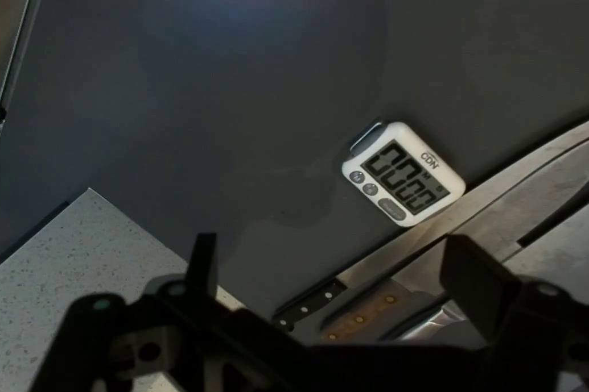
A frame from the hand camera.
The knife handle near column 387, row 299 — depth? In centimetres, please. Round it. About 41 centimetres from the camera.
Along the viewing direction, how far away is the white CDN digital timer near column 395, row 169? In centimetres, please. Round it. Its depth is about 32 centimetres.
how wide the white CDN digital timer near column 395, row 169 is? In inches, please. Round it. Somewhere near 3 inches.
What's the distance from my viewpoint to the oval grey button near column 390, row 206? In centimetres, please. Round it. Approximately 34 centimetres.
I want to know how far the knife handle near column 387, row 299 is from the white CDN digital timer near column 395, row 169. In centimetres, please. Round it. Approximately 15 centimetres.
